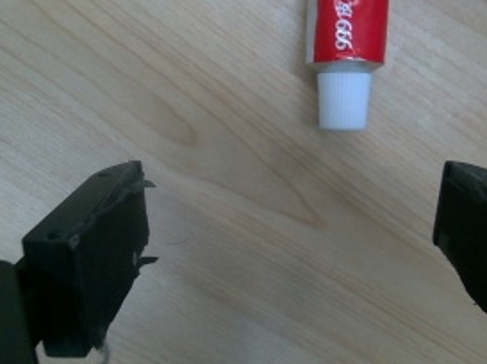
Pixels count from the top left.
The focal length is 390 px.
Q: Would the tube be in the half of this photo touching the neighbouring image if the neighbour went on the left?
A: No.
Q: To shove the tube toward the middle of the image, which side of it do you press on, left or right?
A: Right.
